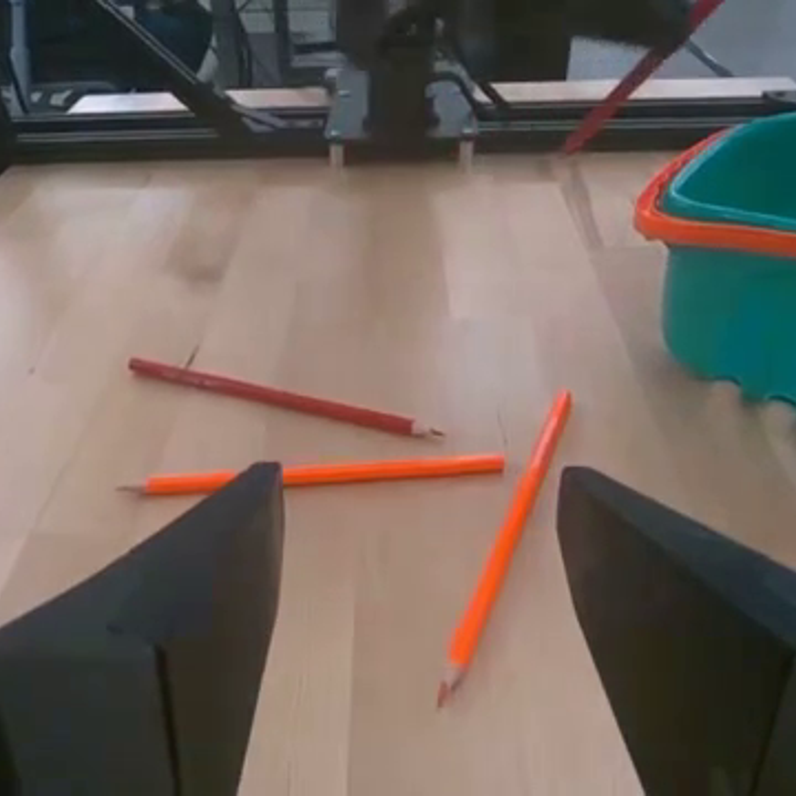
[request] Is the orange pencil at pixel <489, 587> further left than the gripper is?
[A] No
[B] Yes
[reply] [A]
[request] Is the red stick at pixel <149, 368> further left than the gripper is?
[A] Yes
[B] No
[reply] [A]
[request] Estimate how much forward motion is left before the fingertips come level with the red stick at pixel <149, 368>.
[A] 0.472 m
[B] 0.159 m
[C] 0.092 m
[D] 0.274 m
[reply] [D]
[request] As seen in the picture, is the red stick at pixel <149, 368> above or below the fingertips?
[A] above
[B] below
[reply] [A]
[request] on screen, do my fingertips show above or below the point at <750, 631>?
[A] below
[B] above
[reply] [B]
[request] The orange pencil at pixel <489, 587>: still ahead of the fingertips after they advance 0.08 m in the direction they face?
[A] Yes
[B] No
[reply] [A]
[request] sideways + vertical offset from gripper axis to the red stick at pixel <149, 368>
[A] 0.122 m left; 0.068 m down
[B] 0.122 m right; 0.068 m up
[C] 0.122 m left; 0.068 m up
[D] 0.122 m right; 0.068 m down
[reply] [A]
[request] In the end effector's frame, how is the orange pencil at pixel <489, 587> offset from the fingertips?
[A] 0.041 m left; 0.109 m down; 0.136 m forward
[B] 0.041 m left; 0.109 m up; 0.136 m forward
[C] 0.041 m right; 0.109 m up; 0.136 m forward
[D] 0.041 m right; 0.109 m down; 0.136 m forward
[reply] [D]
